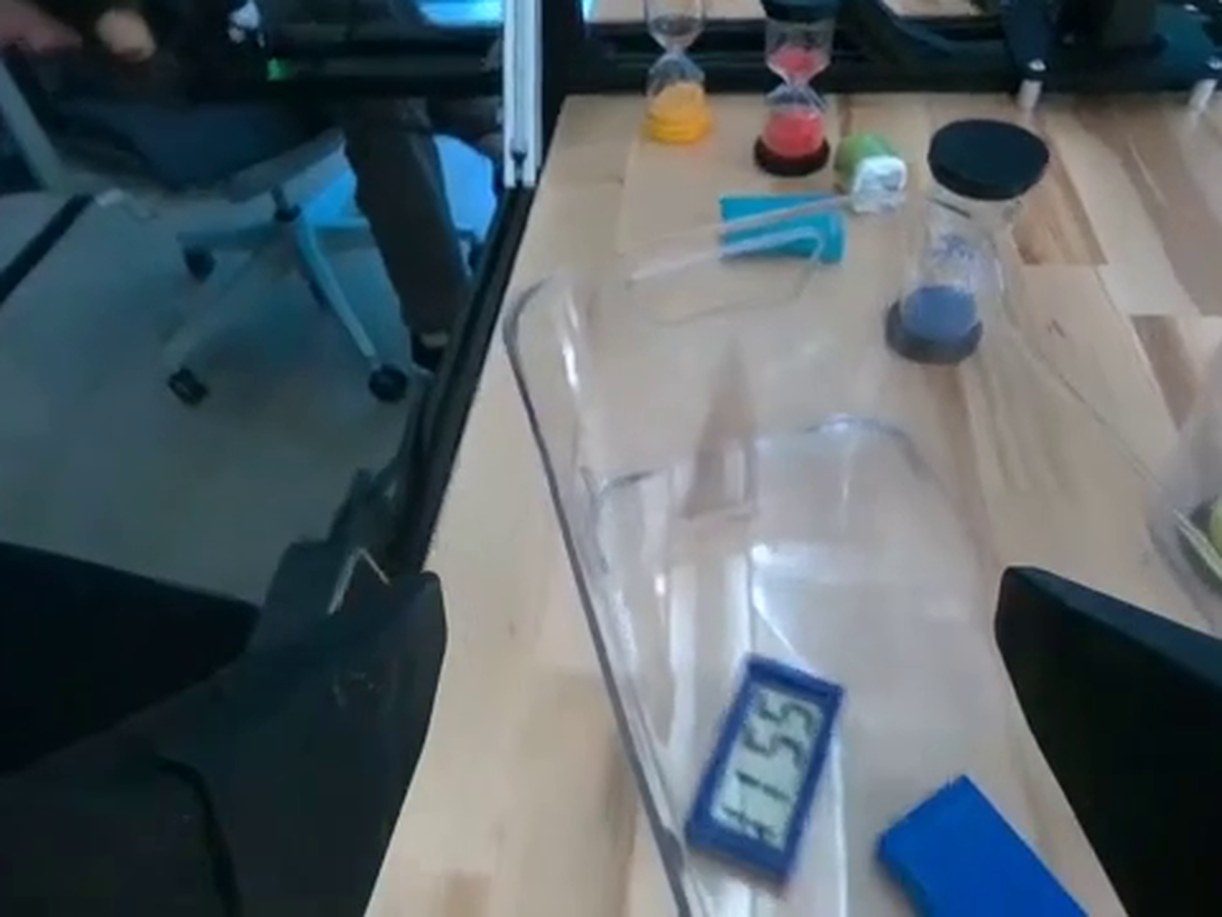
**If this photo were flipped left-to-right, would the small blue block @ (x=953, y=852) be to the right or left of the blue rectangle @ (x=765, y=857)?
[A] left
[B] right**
A

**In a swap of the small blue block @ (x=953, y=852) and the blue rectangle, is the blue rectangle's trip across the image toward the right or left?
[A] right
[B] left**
A

